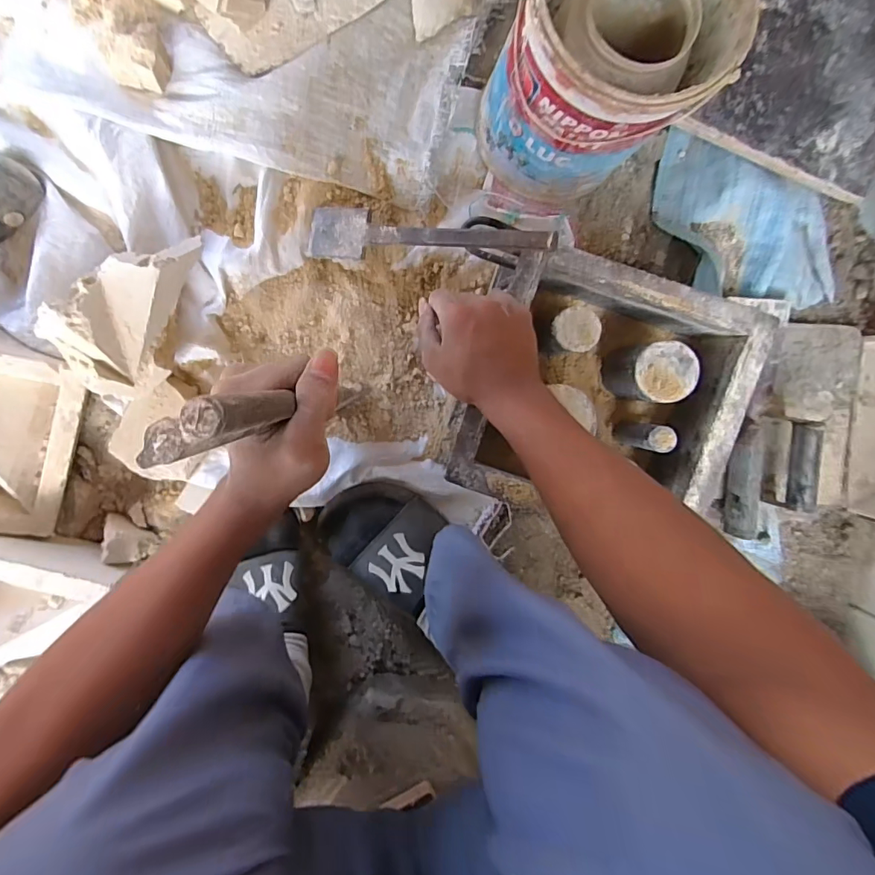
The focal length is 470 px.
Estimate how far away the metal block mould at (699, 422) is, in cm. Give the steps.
Opposite edges: (462, 416), (750, 416)
Physical size ≈ 29.9 cm
Size in the image = 750 - 462 = 288 px
Distance = focal length * physical size / size in the image = 470 * 29.9 / 288 = 48.8 cm
